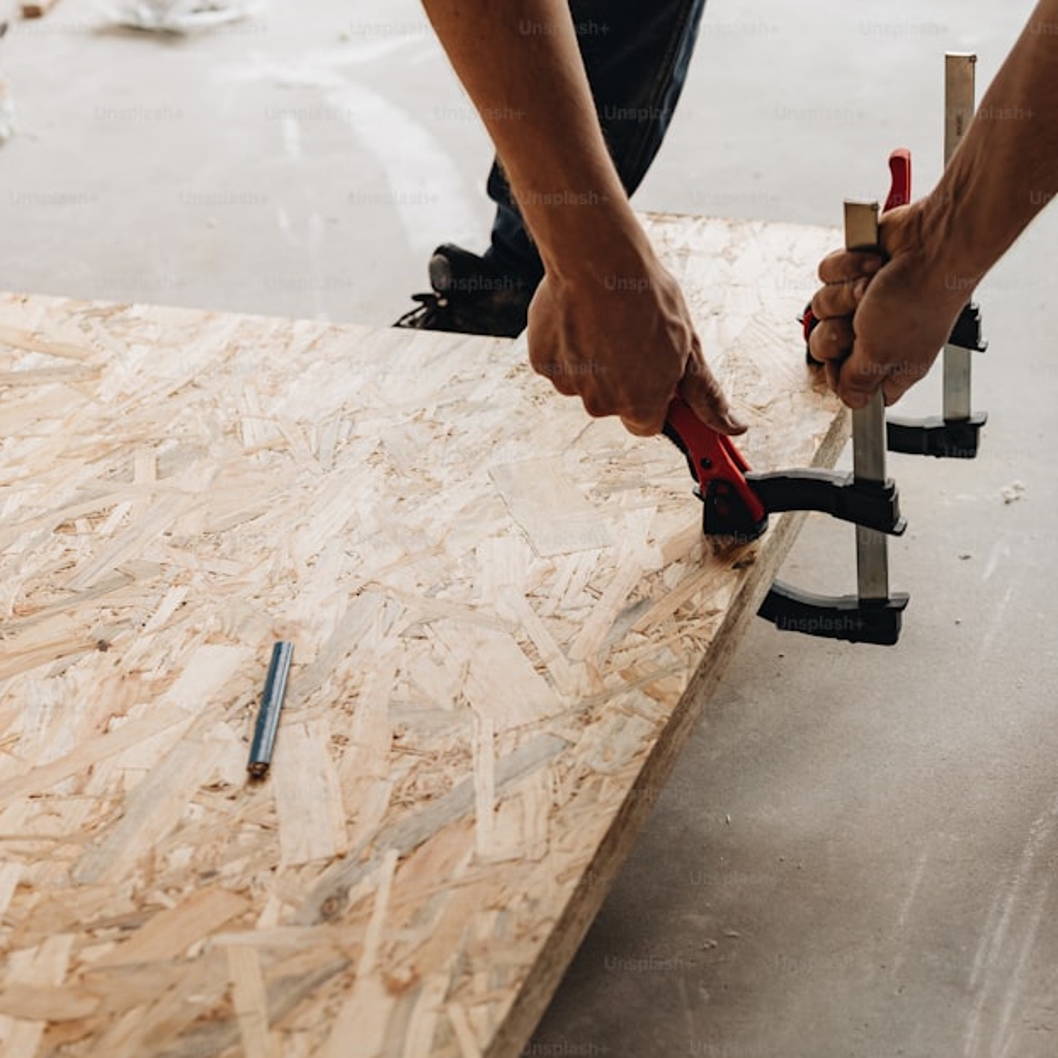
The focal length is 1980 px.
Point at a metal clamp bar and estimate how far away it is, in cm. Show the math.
Location: (868, 426)
Endpoints: (861, 201), (875, 599)
Size in the image = √((875 − 861)² + (599 − 201)²) = 398 px
Physical size ≈ 22.6 cm
Distance = focal length × physical size ÷ size in the image = 1980 × 22.6 ÷ 398 = 112.4 cm
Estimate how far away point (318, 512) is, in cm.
119.4
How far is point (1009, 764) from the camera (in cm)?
127.6
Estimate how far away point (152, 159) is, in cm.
207.0
